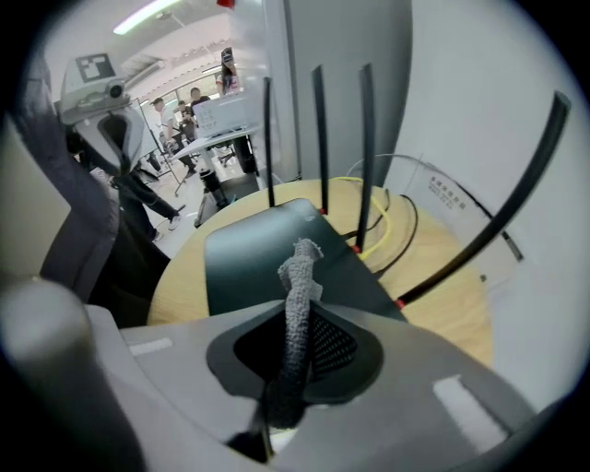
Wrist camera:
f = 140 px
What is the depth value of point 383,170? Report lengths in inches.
Roughly 23.2 inches from the viewpoint.
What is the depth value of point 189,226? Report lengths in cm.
Looks like 137.9 centimeters.
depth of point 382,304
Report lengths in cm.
It's about 11.7 centimeters away.
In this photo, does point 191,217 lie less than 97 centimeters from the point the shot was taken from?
no
